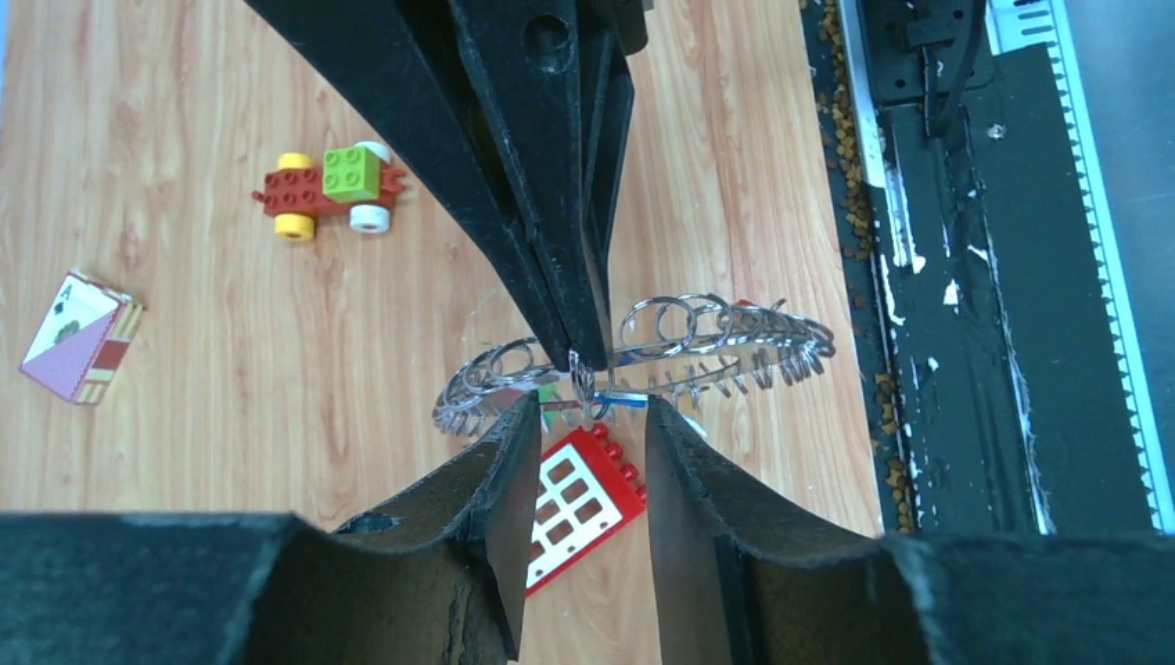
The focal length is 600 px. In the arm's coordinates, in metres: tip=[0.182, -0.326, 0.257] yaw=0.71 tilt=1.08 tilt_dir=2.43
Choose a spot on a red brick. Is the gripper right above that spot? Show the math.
Red brick: pixel (575, 506)
Spot straight below the gripper: (688, 429)
Error right in the image ≈ -0.064 m
Error up in the image ≈ -0.047 m
Image right, in the arm's axes = (cos(yaw), sin(yaw)) = (cos(0.71), sin(0.71)) = (0.758, 0.652)
Image up, in the arm's axes = (-sin(yaw), cos(yaw)) = (-0.652, 0.758)
Move = error right × image right + error up × image up = -0.064 × (0.758, 0.652) + (-0.047) × (-0.652, 0.758) = (-0.018, -0.077) m
New position = tip + move = (0.182, -0.326) + (-0.018, -0.077) = (0.164, -0.403) m
Length of the move = √((-0.018)² + (-0.077)²) = 0.079 m
Lined up (within 0.02 m)? 0.079 ≥ 0.02, so no
